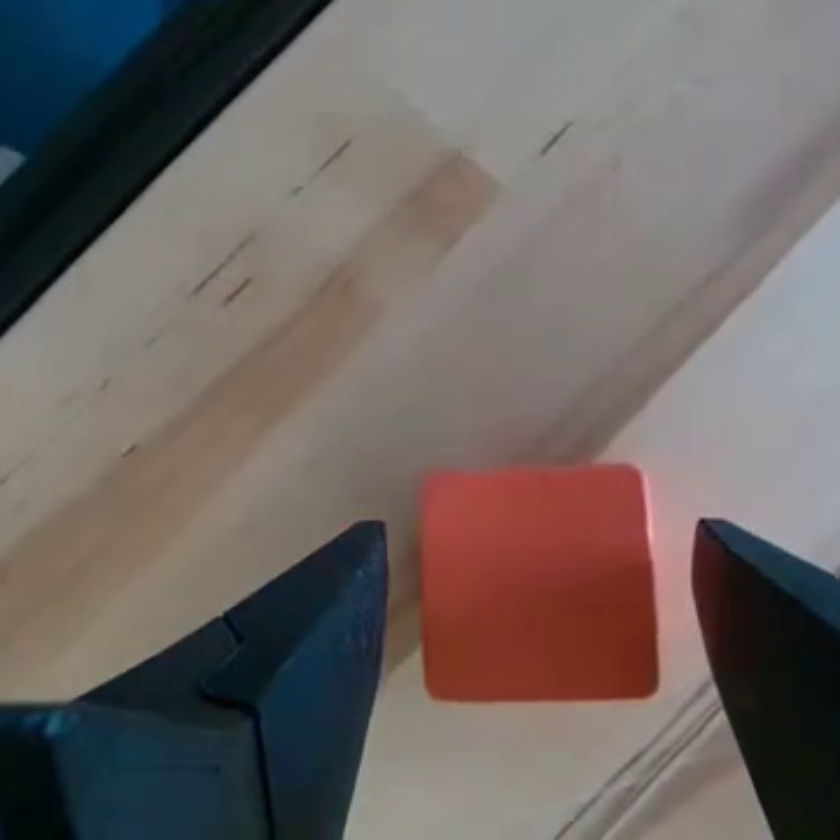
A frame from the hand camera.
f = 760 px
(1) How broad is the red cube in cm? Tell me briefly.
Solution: Approximately 3.1 cm.
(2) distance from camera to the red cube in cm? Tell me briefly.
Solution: It's about 9.9 cm away.
